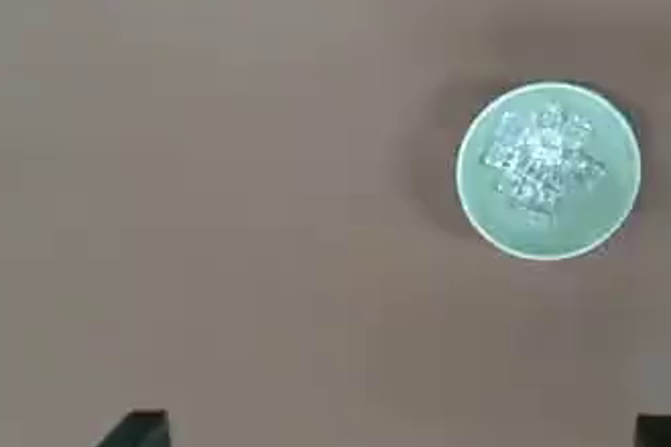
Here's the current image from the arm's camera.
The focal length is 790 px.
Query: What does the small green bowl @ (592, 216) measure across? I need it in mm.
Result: 123
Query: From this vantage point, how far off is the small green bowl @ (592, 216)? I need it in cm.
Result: 53.1
